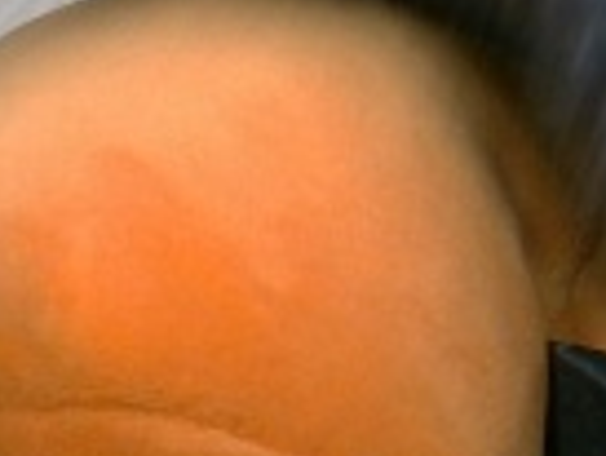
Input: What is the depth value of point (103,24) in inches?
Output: 3.9
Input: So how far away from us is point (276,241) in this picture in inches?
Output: 3.3
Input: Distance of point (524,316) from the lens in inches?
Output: 3.7
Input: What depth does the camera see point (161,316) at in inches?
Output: 3.1
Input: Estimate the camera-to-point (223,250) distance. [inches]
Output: 3.2
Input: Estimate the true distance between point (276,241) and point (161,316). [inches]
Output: 0.5
